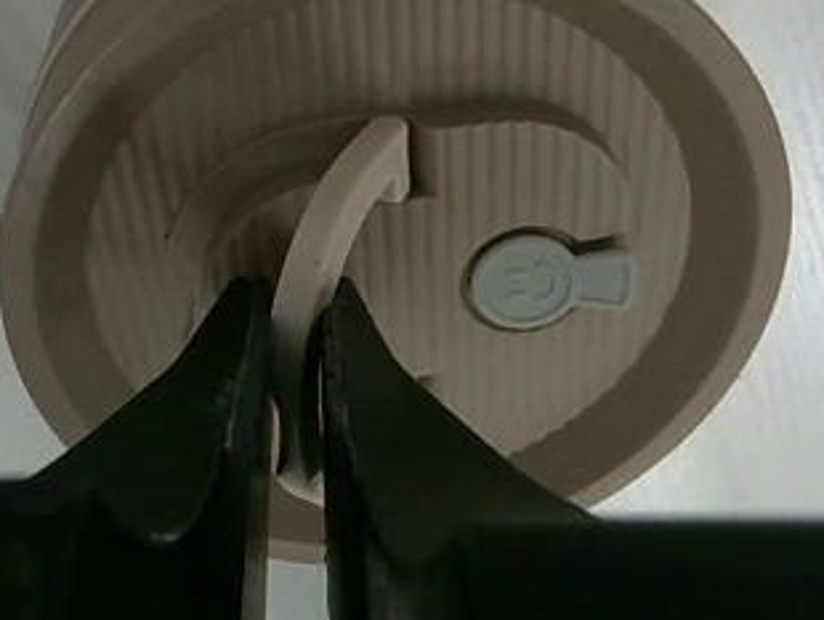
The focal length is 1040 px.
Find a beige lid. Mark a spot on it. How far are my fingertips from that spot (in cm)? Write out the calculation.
Where the fingertips would meet: at (291, 306), depth ≈ 14.9 cm
Beige lid: at (575, 270), depth ≈ 15.1 cm
Ahead = object depth − fingertip depth = 15.1 − 14.9 = 0.2 cm
Right of the fingertips ≈ 4.1 cm
Down from the fingertips ≈ -0.5 cm
Total distance = √(ahead² + right² + down²) = √(0.2² + 4.1² + (-0.5)²) = 4.1 cm
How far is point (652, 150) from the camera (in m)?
0.148
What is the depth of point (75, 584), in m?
0.033
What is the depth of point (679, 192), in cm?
15.2
